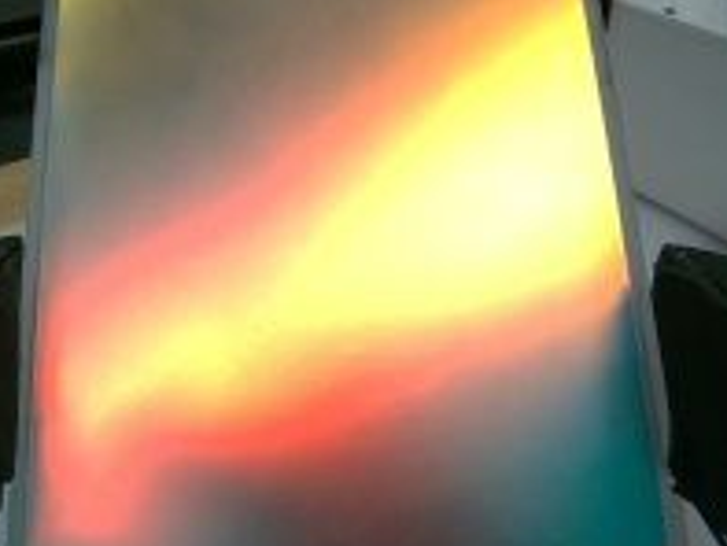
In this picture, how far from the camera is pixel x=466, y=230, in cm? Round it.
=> 9 cm
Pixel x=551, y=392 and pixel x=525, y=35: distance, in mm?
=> 40 mm
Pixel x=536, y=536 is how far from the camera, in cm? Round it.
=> 8 cm
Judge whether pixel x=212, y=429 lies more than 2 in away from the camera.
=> yes
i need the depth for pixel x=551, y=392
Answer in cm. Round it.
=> 8 cm
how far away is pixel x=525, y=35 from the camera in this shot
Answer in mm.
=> 93 mm
